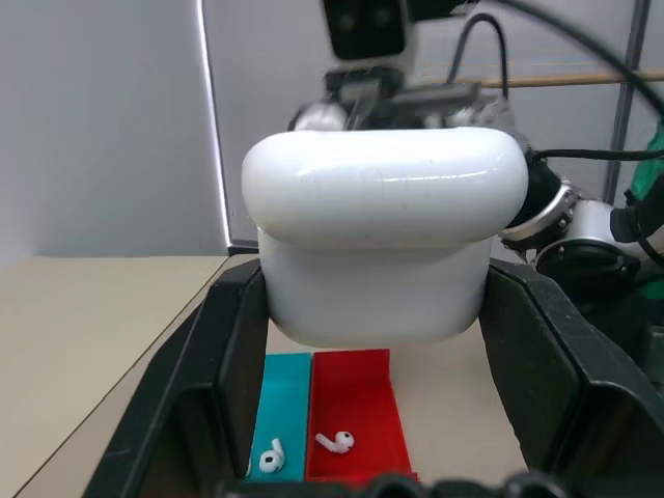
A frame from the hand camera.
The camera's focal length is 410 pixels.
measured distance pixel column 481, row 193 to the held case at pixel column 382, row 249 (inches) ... 0.9
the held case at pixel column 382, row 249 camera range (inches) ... 3.2
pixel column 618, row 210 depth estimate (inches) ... 12.4
